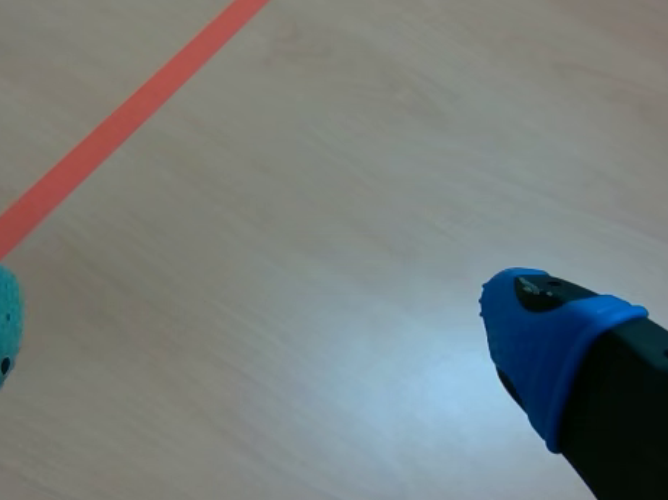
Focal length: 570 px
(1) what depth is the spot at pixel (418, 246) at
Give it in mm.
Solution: ~348 millimetres
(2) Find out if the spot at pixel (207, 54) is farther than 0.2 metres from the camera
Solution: yes
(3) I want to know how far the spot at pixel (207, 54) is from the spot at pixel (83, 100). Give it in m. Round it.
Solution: ~0.09 metres
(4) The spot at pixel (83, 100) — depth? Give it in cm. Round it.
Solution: ~36 centimetres
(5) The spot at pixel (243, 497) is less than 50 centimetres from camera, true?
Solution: yes
